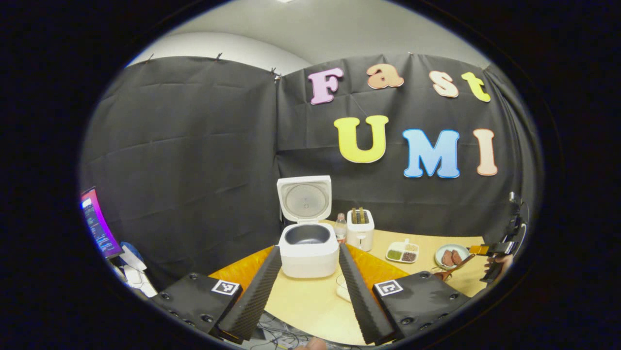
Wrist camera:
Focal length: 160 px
Please tell me the depth of the spot at pixel (284,153) as seen from the camera. A rough figure will do.
130cm

From the camera, how far is the spot at pixel (277,163)? A rough figure will do.
136cm

Report the depth value at the spot at pixel (235,128). A rough figure will do.
102cm

Range to the spot at pixel (290,263)? A rough figure will do.
50cm

How far away does the spot at pixel (414,174) sit from the point where this was shot? A rough figure will do.
77cm

In this picture, how far from the camera is the spot at pixel (393,195)? A rough figure will do.
86cm

